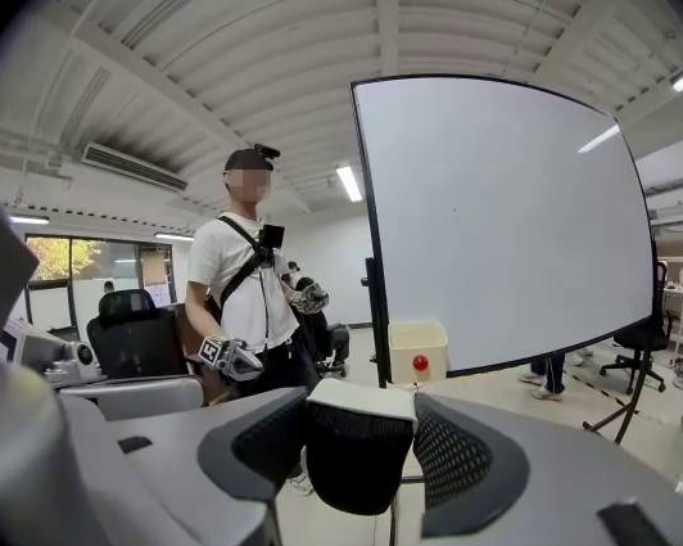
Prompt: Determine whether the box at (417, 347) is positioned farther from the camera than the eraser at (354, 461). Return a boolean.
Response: true

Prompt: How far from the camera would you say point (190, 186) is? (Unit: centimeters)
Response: 245.7 cm

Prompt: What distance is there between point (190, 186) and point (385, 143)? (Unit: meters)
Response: 3.260 m

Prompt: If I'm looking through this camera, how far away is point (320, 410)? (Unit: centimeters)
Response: 8.7 cm

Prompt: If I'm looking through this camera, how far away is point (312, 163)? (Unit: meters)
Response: 2.598 m

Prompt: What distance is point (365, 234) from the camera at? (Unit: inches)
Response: 134.4 in

